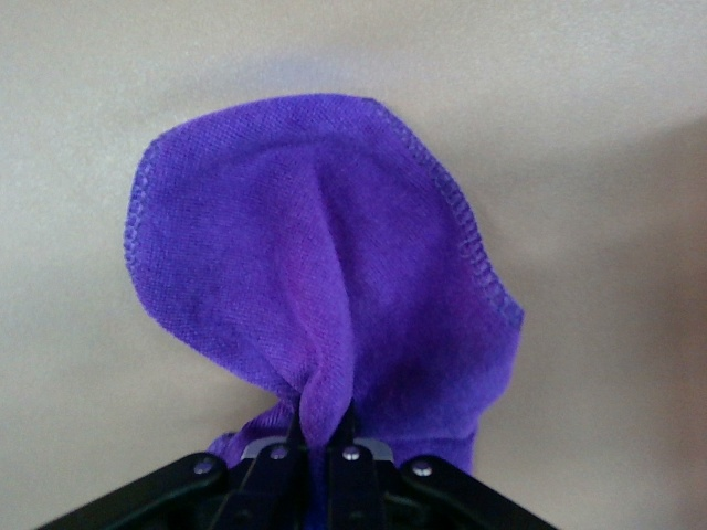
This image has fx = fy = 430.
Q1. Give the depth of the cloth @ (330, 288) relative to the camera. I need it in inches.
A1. About 5.2 in.

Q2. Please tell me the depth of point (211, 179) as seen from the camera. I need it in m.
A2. Roughly 0.130 m from the viewpoint.

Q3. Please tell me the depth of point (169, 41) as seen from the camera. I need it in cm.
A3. 13.1 cm or so.

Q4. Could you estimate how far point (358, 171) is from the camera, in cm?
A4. It's roughly 13.4 cm from the lens.

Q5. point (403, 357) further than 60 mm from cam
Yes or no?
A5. Yes.

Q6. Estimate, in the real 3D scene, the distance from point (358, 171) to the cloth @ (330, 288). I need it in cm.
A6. That's roughly 3.7 cm.

